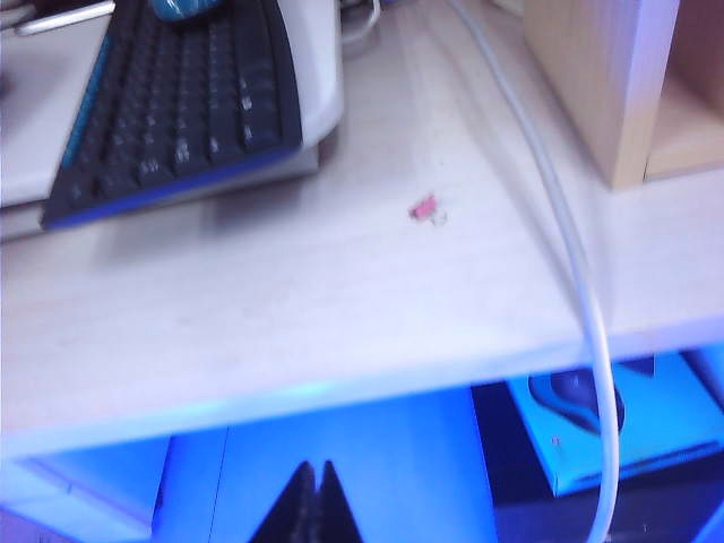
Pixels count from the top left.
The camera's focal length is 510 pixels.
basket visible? No
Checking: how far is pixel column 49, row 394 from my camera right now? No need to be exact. 277 mm
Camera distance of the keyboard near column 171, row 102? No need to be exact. 309 mm
